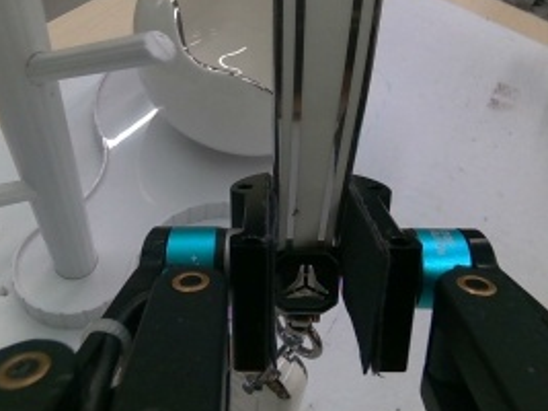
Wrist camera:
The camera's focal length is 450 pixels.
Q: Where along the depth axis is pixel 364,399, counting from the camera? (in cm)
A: I'd say 22 centimeters.
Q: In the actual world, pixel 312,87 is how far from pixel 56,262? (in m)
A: Straight line: 0.17 meters.
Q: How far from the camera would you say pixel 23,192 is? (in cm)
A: Looks like 15 centimeters.
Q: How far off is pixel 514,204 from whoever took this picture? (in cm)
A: Looks like 33 centimeters.
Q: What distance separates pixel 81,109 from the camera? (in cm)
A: About 28 centimeters.
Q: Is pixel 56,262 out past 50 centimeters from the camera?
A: No
